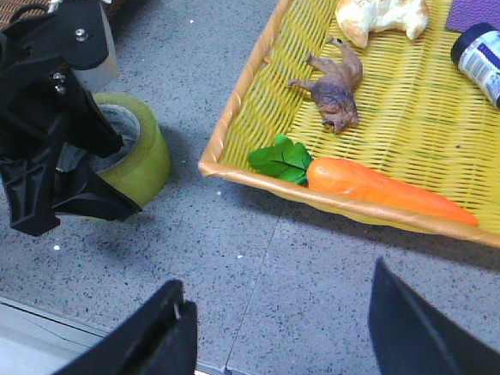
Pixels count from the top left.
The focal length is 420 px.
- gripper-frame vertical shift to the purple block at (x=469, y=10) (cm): up 9.2
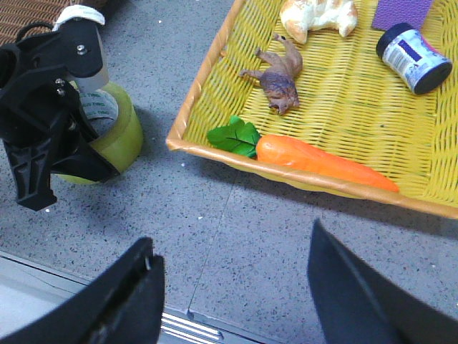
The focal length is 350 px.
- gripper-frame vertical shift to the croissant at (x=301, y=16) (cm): up 8.8
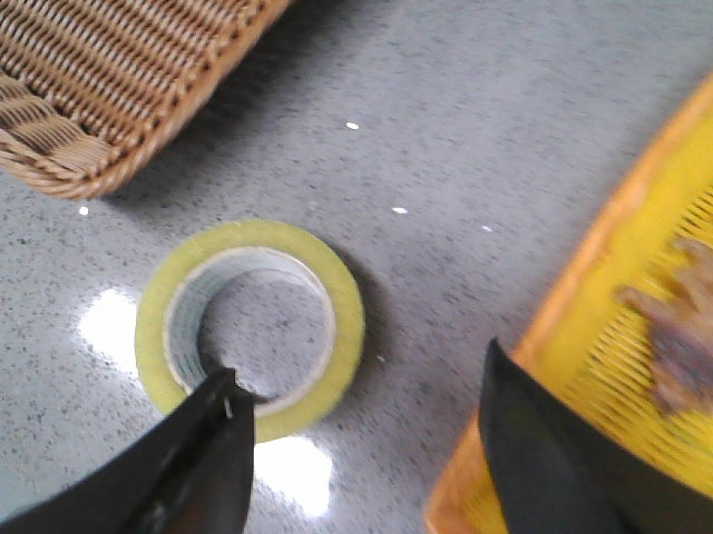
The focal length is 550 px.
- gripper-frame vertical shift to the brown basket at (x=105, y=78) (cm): up 5.4
